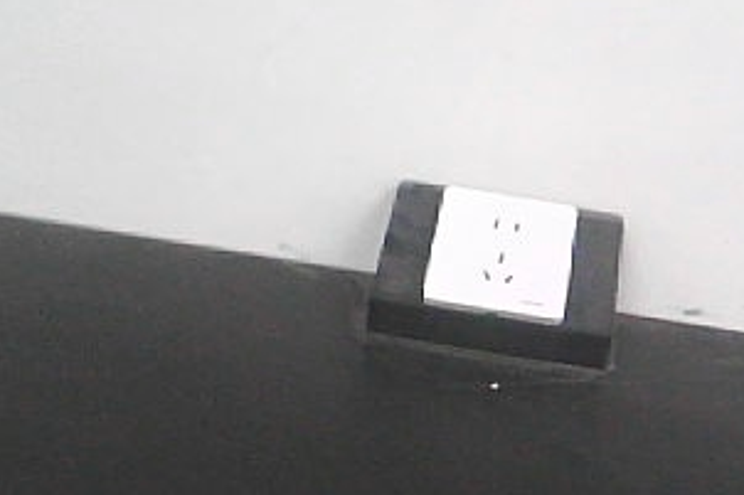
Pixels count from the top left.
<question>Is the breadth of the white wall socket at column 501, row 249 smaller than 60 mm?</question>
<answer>No</answer>
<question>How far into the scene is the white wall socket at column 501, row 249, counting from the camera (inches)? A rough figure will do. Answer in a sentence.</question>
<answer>Looking through the camera, the white wall socket at column 501, row 249 is about 29 in away.</answer>
